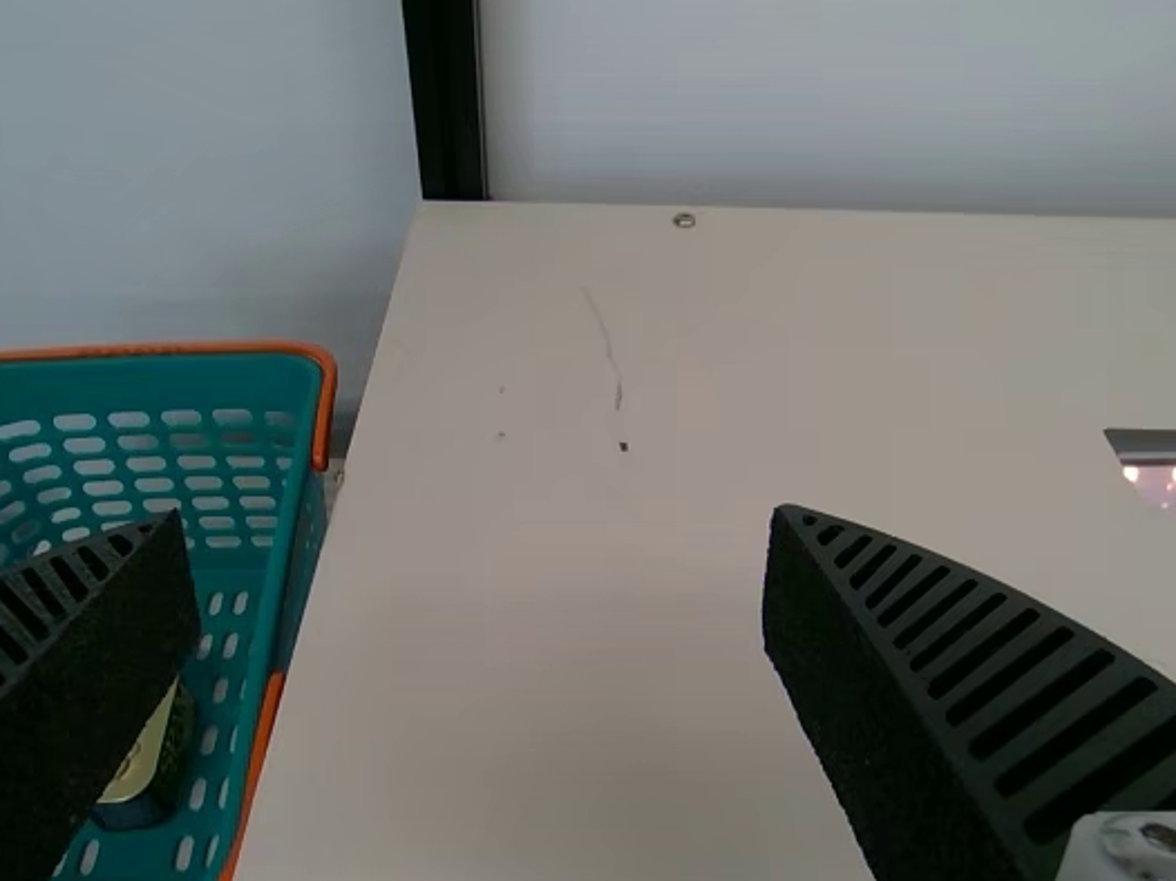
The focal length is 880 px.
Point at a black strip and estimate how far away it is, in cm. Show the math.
Location: (441, 95)
Opposite edges: (413, 102), (480, 98)
Apparent size = √((480 − 413)² + (102 − 98)²) = 67 px
Physical size ≈ 3.9 cm
Depth = focal length × physical size ÷ apparent size = 880 × 3.9 ÷ 67 = 51.2 cm
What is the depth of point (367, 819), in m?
0.296
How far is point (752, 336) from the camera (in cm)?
46.5
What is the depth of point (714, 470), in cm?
40.1
